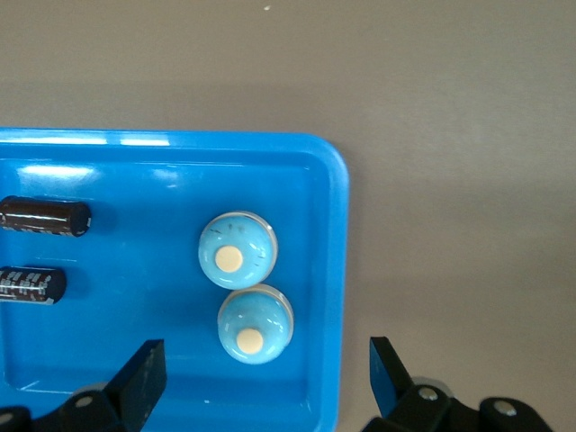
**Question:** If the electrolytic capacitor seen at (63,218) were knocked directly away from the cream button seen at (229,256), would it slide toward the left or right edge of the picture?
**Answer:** left

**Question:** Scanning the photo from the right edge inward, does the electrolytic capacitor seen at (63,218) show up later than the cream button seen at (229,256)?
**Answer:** yes

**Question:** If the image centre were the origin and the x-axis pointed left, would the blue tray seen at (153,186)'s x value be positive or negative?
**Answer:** positive

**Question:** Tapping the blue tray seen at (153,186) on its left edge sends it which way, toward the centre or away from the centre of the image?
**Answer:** toward the centre

